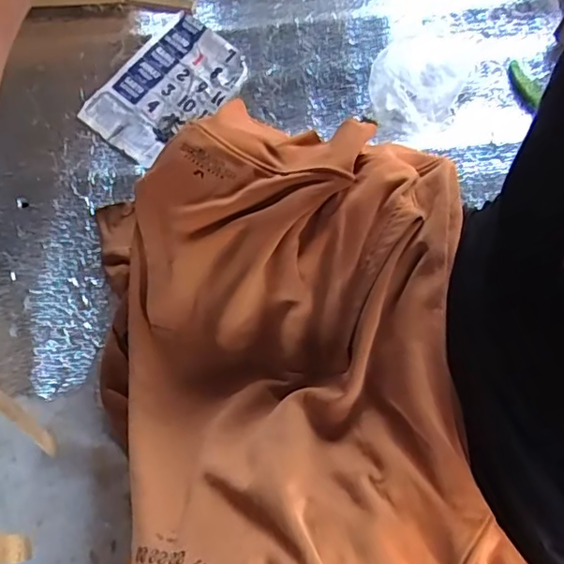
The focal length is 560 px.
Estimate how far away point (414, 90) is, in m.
0.790
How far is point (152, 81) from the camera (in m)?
0.835
